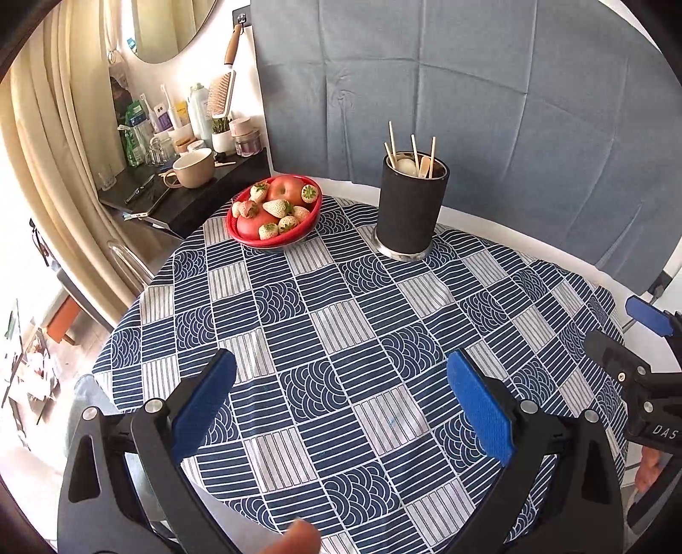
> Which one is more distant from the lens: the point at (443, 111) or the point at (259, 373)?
point at (443, 111)
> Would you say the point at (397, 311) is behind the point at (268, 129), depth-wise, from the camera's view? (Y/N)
N
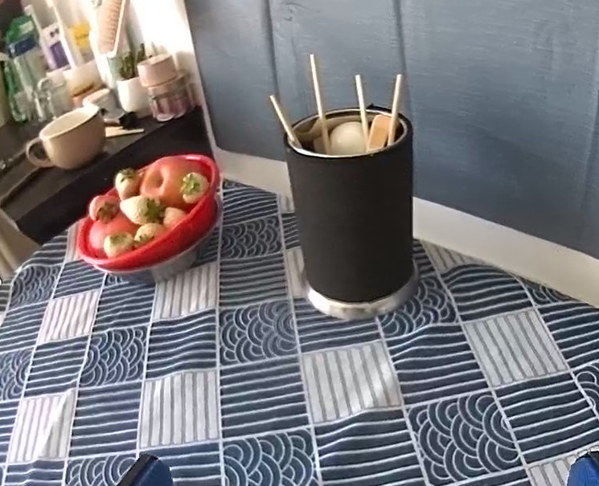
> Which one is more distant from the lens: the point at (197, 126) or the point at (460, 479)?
point at (197, 126)
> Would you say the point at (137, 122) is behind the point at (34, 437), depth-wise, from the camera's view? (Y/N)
Y
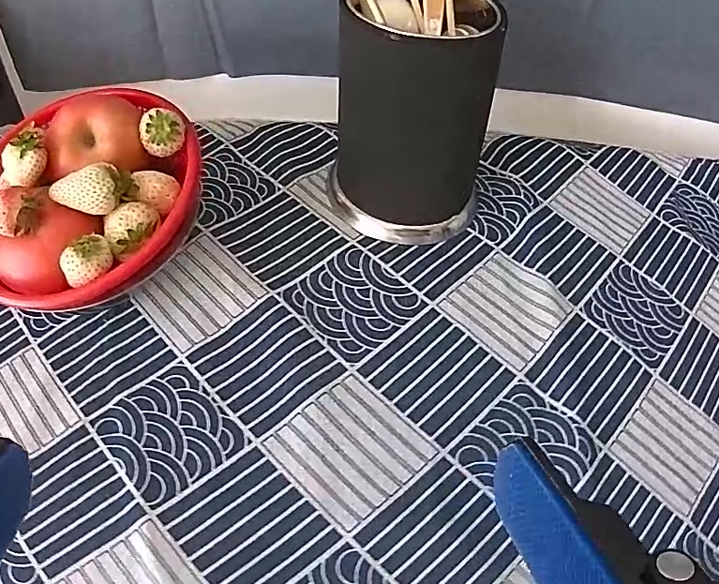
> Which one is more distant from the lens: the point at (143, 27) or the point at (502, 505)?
point at (143, 27)
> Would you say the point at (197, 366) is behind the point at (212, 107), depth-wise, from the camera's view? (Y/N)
N
